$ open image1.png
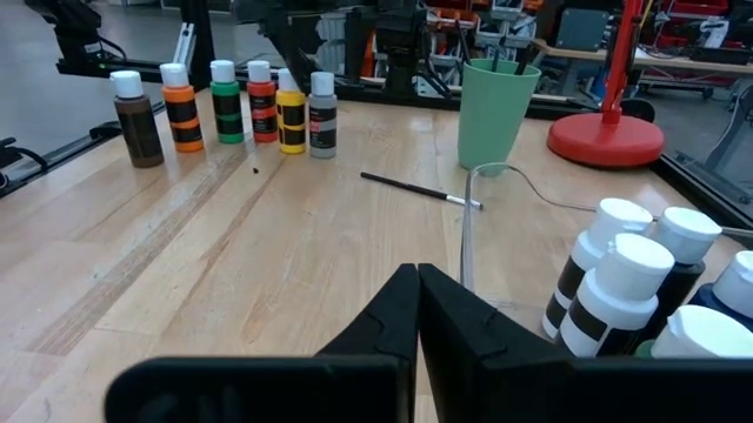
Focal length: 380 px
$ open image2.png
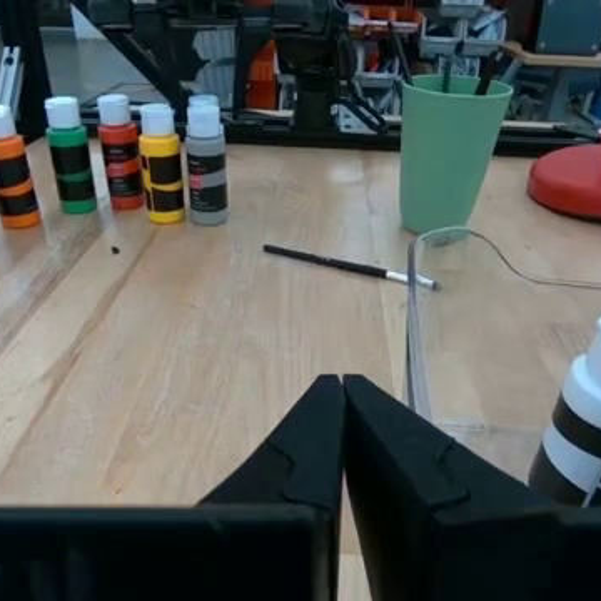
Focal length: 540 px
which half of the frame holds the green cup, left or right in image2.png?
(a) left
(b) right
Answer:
(b)
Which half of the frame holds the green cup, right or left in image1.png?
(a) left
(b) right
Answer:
(b)
